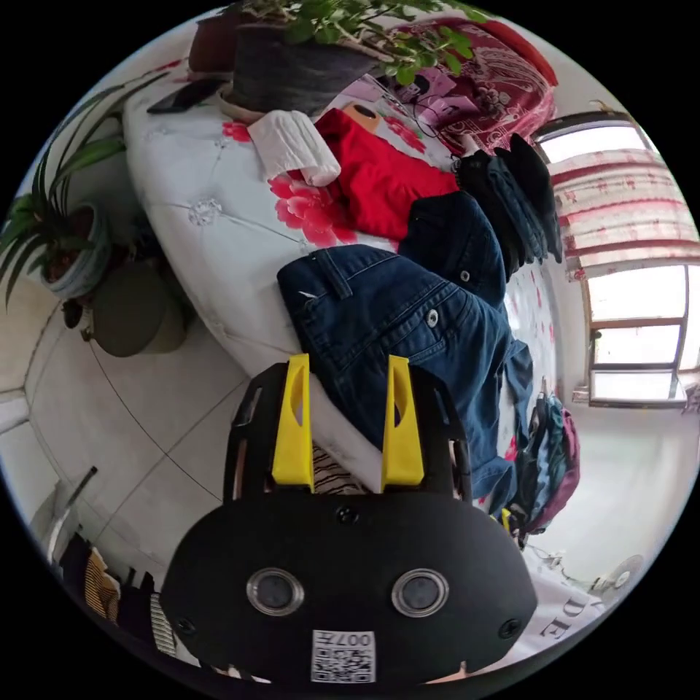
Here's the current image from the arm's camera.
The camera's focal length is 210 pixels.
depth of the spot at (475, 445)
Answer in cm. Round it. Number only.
39
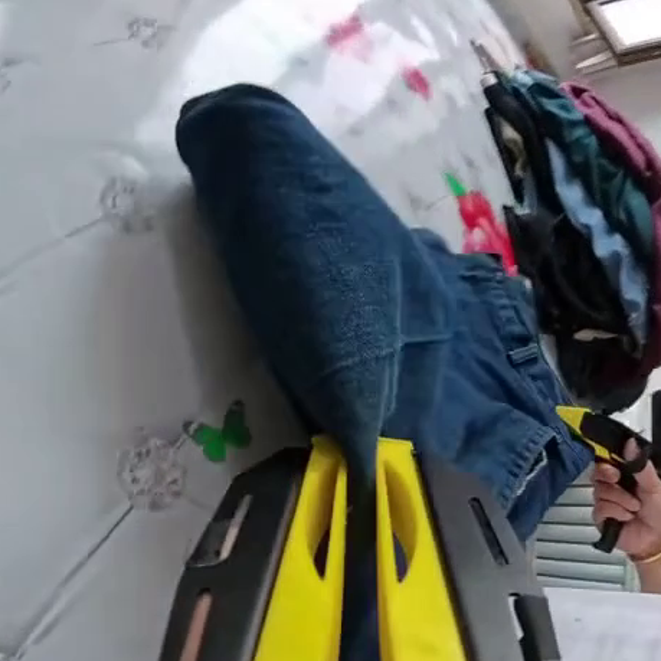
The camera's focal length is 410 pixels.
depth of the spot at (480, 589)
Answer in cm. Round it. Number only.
6
